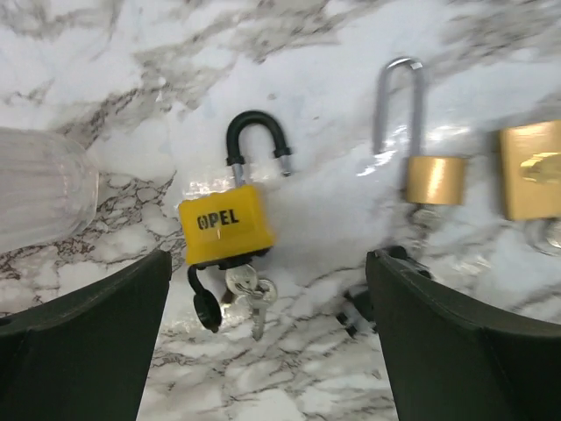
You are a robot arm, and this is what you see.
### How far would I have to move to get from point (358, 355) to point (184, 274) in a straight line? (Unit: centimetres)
12.0 centimetres

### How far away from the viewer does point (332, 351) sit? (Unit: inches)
8.4 inches

